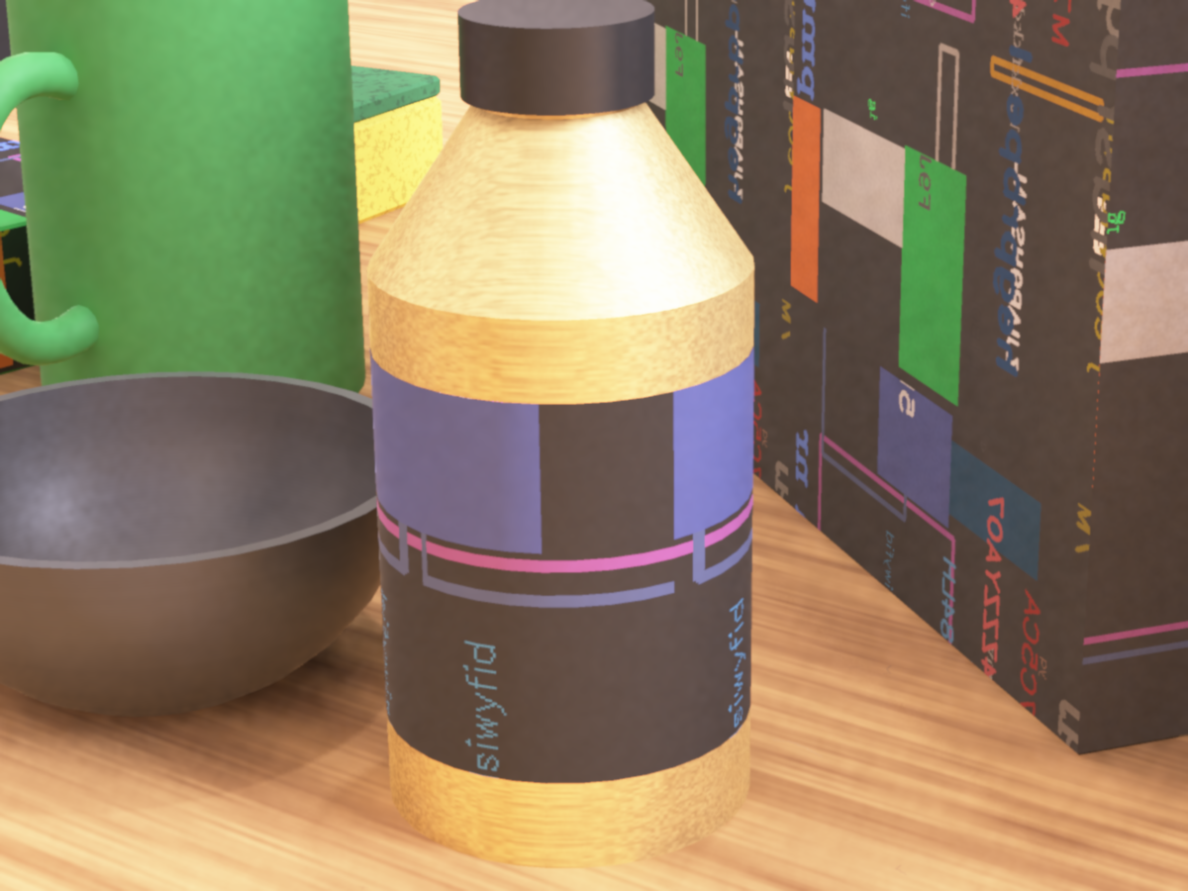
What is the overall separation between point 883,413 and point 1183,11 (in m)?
0.12

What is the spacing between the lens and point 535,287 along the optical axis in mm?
376

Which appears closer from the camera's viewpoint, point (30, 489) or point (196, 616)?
point (196, 616)

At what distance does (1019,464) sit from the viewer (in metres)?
0.45

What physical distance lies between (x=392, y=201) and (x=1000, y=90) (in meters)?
0.37

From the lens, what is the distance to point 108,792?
43.3 cm

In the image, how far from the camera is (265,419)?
0.51 metres

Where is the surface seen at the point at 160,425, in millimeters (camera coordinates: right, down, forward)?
(-86, -4, 513)

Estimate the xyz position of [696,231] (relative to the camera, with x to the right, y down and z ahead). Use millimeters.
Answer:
(15, -32, 388)

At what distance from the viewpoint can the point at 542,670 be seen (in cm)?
39.5

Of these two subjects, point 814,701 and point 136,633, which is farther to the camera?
point 814,701

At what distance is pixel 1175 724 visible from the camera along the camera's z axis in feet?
1.46

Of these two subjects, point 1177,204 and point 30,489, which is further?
point 30,489

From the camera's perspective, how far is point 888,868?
405mm

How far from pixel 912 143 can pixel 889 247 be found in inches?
0.92

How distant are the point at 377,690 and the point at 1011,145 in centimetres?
15.0

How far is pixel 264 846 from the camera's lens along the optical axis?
0.41 m

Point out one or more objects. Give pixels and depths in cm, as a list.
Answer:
- bottle [563, 460]: 38.3 cm
